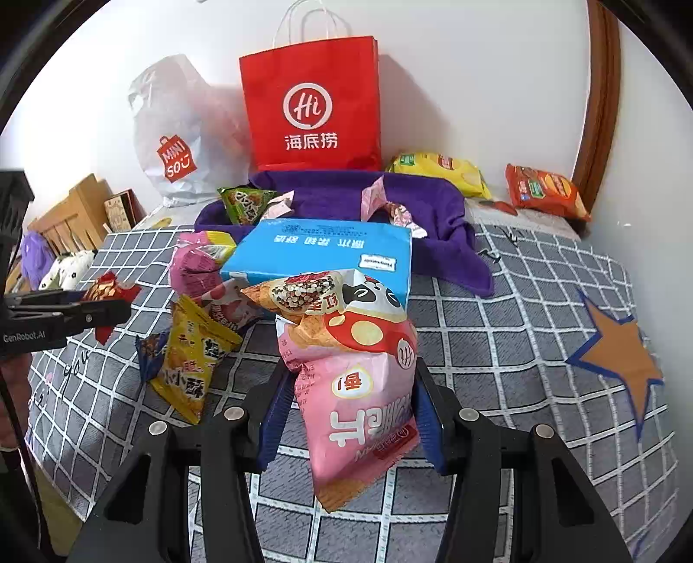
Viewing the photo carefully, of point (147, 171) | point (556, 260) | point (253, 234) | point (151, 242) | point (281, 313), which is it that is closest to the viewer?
point (281, 313)

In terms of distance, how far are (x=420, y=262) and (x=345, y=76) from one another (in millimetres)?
307

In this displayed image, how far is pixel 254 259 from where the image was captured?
0.208 metres

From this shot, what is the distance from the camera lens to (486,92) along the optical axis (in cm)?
34.9

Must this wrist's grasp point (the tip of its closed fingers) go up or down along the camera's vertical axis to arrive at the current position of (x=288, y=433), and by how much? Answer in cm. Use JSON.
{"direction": "down", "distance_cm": 5.5}

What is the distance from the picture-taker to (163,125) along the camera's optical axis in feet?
1.040

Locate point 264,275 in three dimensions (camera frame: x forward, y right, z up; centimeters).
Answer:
(19.8, -6.8, 1.5)

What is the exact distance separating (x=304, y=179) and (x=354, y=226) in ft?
0.853

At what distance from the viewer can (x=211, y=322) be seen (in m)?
0.184

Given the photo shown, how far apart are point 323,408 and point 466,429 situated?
4.7 centimetres

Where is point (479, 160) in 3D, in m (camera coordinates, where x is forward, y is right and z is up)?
(0.459, 0.262, 0.277)

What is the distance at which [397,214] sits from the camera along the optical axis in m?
0.316

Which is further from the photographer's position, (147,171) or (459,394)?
(147,171)

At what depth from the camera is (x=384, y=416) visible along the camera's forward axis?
0.275 ft

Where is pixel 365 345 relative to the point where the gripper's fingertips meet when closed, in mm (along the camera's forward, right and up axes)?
(-37, 3, 19)

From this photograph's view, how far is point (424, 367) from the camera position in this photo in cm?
10.6

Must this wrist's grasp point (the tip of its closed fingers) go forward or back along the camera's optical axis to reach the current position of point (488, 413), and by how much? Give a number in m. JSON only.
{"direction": "forward", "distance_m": 0.033}

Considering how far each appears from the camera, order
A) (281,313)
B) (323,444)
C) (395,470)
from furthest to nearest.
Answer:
(395,470), (281,313), (323,444)

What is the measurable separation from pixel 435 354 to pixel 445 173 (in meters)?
0.340

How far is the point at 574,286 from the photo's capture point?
0.814ft

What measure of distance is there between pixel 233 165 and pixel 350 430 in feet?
1.661

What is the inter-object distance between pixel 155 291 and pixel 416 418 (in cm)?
32.9

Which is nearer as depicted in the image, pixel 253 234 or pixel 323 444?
pixel 323 444

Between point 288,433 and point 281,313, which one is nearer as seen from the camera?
point 281,313

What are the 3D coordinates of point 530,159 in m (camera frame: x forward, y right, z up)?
(0.423, 0.379, 0.288)

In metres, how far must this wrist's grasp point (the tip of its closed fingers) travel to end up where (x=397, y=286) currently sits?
0.075

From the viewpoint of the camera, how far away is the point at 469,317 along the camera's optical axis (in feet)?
0.748
